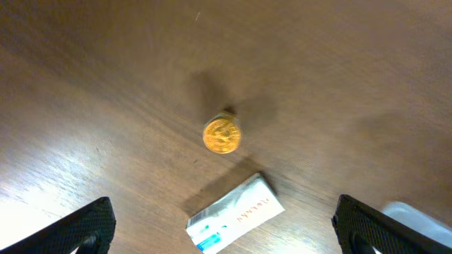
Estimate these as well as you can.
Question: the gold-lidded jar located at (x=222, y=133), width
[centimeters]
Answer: 4.1 centimeters.

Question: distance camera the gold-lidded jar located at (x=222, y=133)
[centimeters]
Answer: 24.6 centimeters.

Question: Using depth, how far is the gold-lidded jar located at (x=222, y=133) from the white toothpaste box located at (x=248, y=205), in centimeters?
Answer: 10.2 centimeters.

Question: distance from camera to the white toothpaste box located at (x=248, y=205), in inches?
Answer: 11.1 inches.

